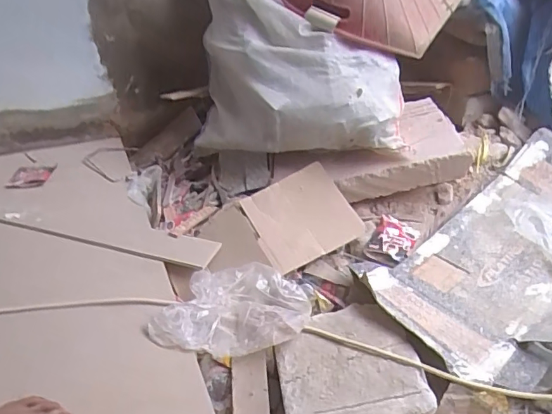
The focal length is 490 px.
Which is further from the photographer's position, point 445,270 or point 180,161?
point 180,161

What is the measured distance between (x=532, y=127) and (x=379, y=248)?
47.9 centimetres

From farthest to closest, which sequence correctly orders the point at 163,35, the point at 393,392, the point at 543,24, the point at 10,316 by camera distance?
1. the point at 163,35
2. the point at 543,24
3. the point at 10,316
4. the point at 393,392

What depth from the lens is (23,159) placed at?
49.39 inches

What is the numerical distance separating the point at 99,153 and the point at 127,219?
318mm

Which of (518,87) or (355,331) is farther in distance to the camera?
(518,87)

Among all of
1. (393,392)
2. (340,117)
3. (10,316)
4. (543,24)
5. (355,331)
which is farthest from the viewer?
(543,24)

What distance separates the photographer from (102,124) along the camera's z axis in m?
1.348

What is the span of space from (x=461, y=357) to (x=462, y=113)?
2.217ft

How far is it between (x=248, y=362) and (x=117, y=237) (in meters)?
0.401

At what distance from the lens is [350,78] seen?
0.964 metres

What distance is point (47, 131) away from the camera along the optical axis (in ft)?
4.188

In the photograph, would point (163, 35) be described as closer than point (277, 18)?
No

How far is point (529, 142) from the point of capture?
3.441 ft

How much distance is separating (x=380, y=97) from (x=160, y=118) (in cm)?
64.8

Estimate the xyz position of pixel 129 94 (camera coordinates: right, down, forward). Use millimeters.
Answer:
(-382, -296, 1313)

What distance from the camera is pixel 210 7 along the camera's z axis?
1159 mm

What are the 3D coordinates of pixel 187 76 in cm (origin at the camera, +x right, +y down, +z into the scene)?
(-22.7, -33.9, 129.4)

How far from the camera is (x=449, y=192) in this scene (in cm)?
103.5

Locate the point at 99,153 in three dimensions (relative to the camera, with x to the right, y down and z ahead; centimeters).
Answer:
(-44.6, -13.5, 127.1)

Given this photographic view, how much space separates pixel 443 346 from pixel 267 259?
1.133ft

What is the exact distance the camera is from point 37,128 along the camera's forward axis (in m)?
1.269

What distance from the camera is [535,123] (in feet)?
3.539
